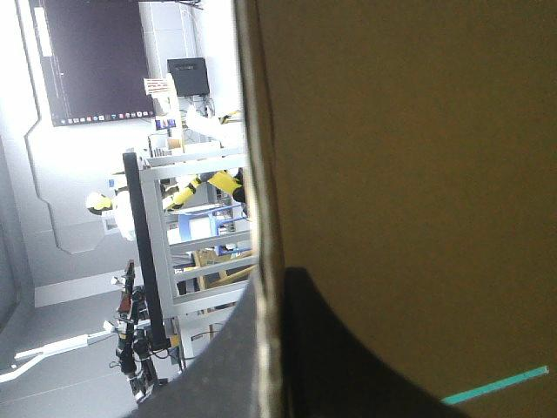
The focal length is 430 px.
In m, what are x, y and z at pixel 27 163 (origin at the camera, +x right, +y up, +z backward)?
(-3.074, 0.301, -5.402)

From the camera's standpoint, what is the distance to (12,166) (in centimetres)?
536.4

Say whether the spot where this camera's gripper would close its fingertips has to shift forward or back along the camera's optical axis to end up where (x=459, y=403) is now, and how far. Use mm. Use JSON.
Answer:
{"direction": "forward", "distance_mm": 83}

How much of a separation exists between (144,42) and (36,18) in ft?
4.07

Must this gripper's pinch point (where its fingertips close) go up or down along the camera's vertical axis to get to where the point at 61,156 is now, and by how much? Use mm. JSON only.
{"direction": "up", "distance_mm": 427}

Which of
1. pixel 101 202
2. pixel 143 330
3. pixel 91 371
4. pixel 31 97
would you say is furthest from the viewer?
pixel 31 97

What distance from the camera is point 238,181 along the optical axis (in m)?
3.84

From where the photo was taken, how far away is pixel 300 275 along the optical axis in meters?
0.11

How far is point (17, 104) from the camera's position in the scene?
5327 mm

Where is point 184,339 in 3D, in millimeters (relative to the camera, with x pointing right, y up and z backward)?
(-405, -683, -1947)

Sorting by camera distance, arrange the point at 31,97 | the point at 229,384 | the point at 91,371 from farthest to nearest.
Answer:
the point at 31,97, the point at 91,371, the point at 229,384

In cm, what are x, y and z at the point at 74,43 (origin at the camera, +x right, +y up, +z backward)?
(-250.9, 179.8, -544.1)

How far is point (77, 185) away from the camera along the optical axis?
5.60 m

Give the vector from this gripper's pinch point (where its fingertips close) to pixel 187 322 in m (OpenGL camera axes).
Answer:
(-0.392, -0.572, -1.809)

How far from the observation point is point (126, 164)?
166.6 centimetres

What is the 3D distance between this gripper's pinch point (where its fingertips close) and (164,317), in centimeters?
178.8

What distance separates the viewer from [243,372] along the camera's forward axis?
0.232 ft

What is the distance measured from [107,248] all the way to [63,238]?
0.54 meters

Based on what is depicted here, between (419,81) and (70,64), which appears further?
(70,64)

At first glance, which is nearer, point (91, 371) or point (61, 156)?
point (91, 371)

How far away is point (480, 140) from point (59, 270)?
626.0cm

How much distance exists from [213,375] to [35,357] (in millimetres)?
3308

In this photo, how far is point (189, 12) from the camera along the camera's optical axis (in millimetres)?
5768

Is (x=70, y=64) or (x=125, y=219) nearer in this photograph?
(x=125, y=219)

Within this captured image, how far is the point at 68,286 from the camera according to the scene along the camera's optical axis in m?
5.57

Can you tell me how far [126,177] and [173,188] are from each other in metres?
2.10

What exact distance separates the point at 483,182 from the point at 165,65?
598.3 centimetres
